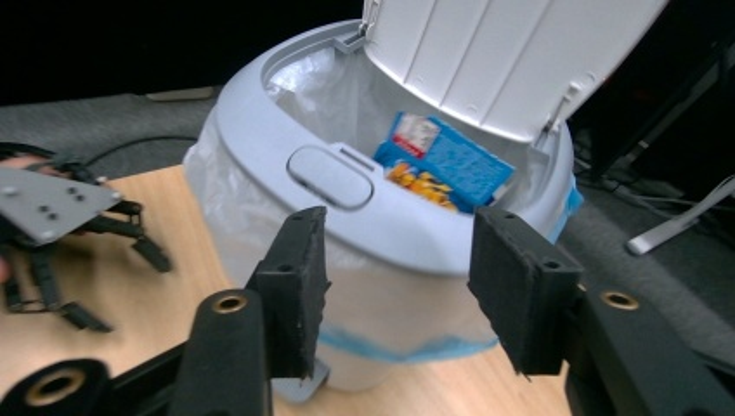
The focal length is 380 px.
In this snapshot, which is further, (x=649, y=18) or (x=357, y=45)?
(x=357, y=45)

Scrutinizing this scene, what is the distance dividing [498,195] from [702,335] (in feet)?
5.294

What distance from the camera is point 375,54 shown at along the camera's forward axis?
283 mm

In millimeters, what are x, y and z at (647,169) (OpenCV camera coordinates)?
(1420, -203, 1882)

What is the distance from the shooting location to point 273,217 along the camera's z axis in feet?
0.551

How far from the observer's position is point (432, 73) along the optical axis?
26.9 centimetres

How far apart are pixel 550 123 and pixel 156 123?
4.799 ft

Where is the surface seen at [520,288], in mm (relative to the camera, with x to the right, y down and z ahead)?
(31, 16, 76)

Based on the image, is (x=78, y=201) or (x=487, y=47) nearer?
(x=487, y=47)

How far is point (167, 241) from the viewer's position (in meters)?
0.404

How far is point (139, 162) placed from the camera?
4.107 ft

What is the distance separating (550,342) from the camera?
0.075 m

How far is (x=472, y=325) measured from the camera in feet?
0.687

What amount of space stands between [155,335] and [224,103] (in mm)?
258

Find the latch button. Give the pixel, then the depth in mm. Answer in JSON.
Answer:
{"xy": [331, 179], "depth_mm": 165}

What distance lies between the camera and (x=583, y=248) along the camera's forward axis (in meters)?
1.494

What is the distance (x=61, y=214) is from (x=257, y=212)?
0.196 metres

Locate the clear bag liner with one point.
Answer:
(347,82)

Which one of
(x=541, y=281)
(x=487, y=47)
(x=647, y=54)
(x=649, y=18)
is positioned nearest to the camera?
(x=541, y=281)
